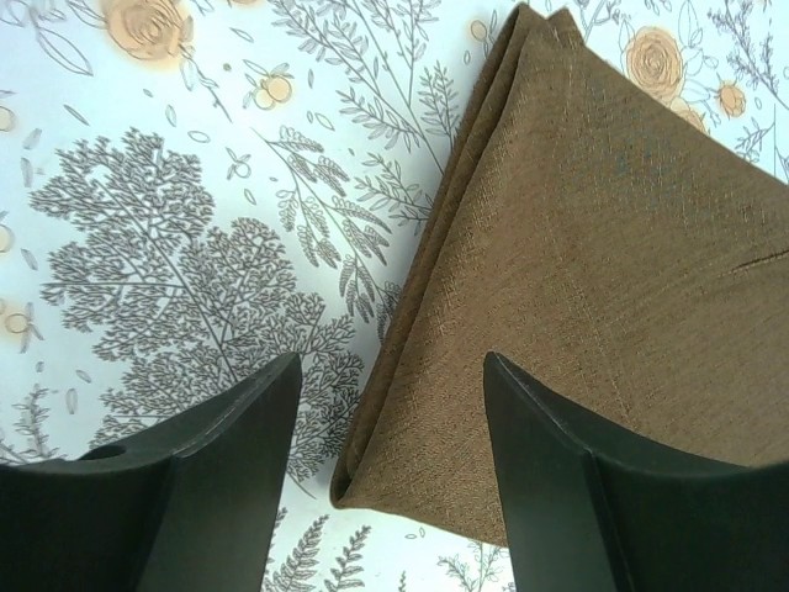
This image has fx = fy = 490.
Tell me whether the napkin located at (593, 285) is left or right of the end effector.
right
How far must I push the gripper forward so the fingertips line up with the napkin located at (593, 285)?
78 millimeters
